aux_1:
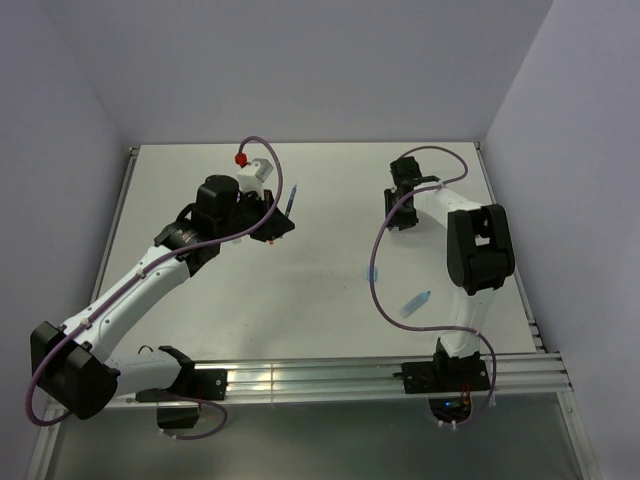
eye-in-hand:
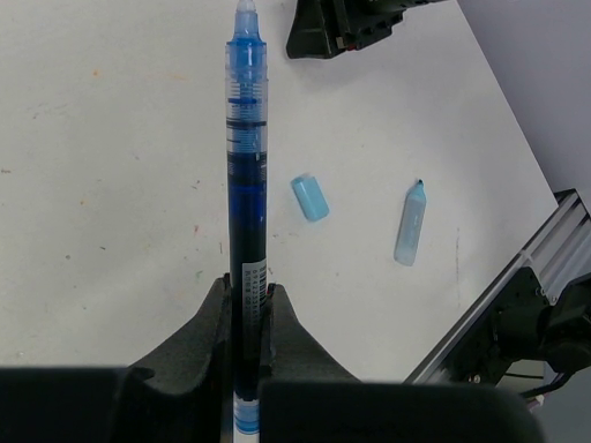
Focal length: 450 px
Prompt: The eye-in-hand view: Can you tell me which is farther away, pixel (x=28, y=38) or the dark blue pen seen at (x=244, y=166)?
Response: pixel (x=28, y=38)

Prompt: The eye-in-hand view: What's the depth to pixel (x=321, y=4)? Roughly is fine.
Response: 374 mm

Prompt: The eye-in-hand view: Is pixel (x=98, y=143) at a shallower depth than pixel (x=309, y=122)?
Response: yep

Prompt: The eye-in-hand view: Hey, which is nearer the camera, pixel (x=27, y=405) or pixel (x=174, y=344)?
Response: pixel (x=27, y=405)

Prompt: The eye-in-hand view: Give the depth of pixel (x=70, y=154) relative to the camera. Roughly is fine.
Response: 343 mm

